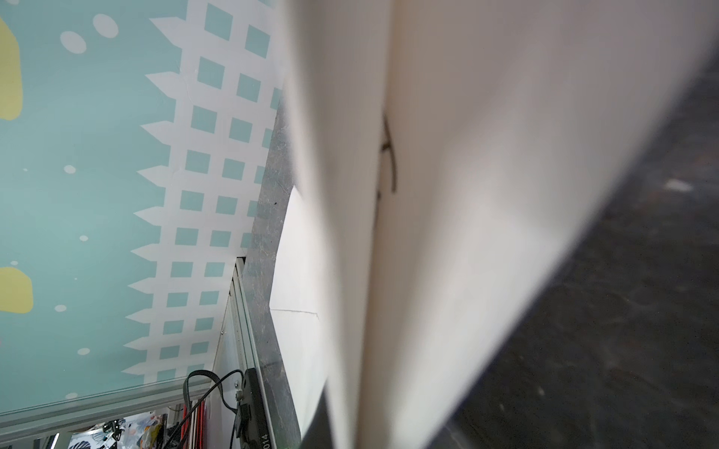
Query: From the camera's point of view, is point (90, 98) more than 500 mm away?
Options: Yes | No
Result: No
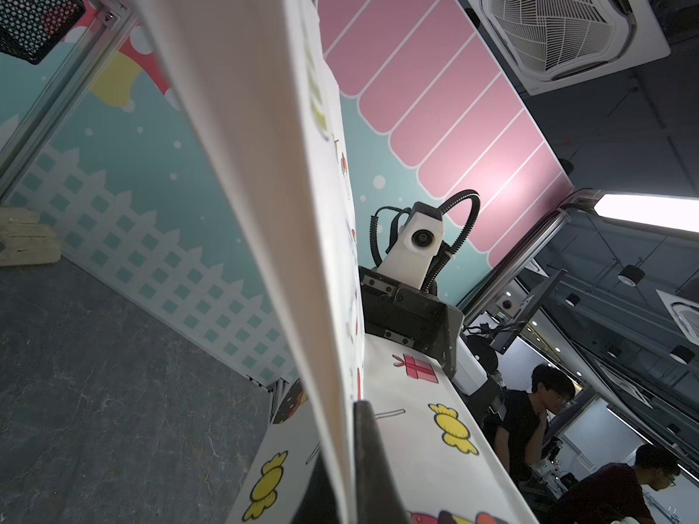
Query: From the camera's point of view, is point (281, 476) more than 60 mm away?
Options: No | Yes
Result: Yes
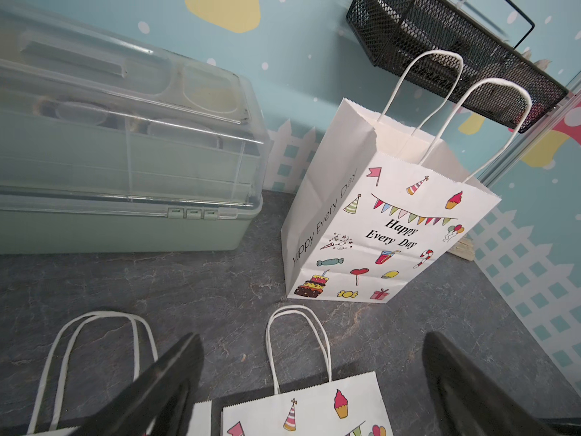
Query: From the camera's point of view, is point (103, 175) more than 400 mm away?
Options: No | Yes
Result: No
